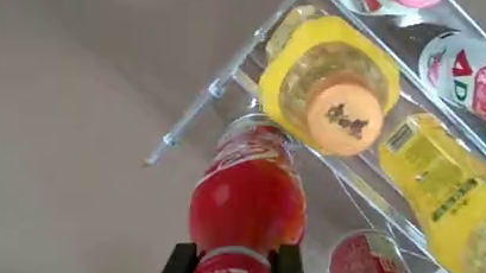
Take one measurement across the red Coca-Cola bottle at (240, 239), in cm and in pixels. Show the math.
Actual span ~ 3.8 cm
Opposite edges: (192, 238), (296, 242)
Span in the image = sqrt((296 - 192)**2 + (242 - 238)**2) = 104 px
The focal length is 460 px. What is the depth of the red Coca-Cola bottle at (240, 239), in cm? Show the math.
Depth = focal length * actual span / span in the image = 460 * 3.8 / 104 = 16.8 cm
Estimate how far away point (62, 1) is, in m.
0.471
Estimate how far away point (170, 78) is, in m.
0.488
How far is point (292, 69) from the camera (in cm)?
21.0
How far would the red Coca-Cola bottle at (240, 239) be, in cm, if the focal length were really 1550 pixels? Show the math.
Depth = focal length * actual span / span in the image = 1550 * 3.8 / 104 = 56.6 cm
